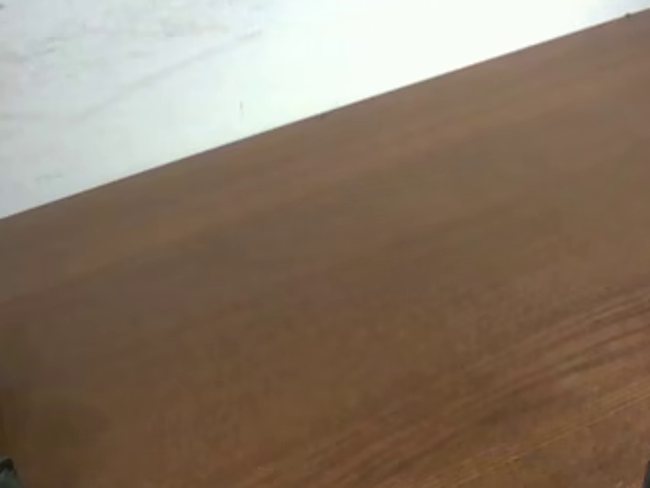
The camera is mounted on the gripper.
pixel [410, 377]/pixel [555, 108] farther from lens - pixel [555, 108]
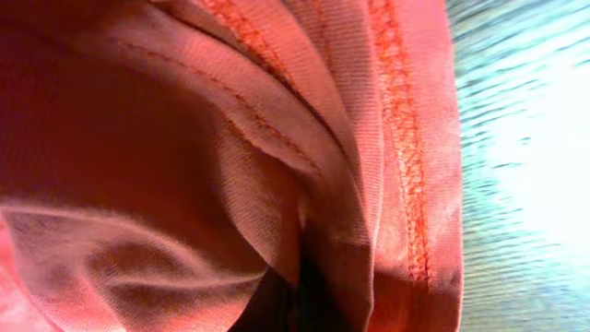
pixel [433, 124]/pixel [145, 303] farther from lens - pixel [145, 303]
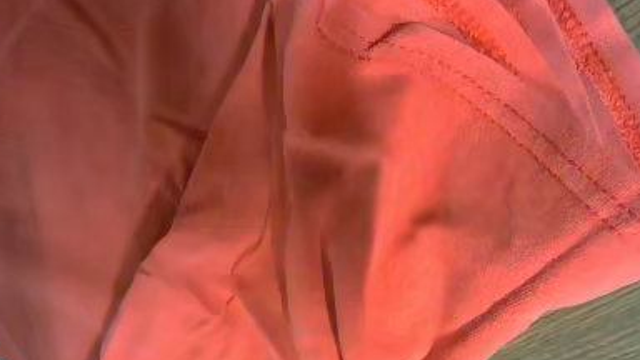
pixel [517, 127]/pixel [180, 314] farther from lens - pixel [180, 314]
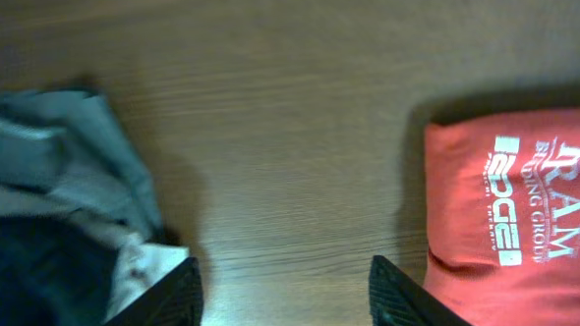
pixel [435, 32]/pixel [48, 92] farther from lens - pixel [48, 92]
